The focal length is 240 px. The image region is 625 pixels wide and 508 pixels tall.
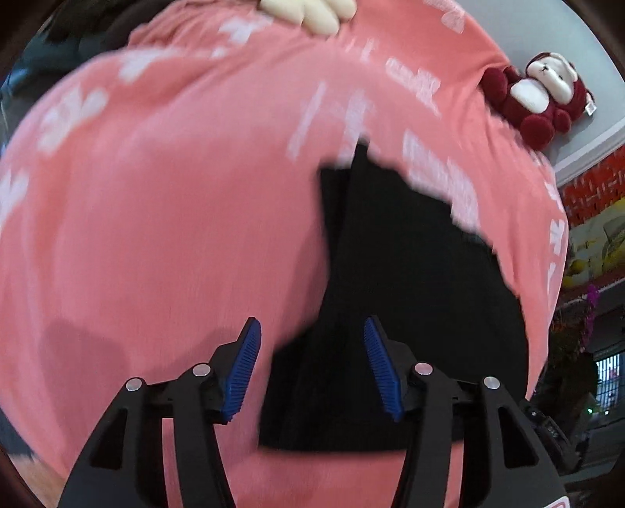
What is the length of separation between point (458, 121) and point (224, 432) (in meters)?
0.975

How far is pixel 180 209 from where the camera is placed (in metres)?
0.163

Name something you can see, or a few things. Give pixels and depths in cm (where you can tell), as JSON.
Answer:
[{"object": "plush toy", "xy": [541, 98]}, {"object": "blanket", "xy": [176, 219], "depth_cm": 16.0}]

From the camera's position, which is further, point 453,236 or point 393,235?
point 453,236

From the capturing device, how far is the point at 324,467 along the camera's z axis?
135 mm

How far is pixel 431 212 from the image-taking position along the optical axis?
0.262 m

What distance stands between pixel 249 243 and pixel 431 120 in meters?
0.595

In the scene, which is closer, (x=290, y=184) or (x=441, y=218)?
(x=290, y=184)

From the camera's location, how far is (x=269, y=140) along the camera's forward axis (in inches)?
8.41

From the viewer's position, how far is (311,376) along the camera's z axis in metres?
0.144

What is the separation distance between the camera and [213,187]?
6.99 inches

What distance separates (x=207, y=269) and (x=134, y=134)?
197 millimetres

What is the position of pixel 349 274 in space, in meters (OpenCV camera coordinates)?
(0.026, 0.009, 0.177)

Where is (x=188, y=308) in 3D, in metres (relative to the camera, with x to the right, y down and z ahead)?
(-0.083, 0.030, 0.144)

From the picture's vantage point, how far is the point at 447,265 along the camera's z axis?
9.38 inches

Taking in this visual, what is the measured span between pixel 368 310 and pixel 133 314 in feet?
0.555

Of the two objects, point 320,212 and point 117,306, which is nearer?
point 117,306

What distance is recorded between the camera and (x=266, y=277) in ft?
0.551
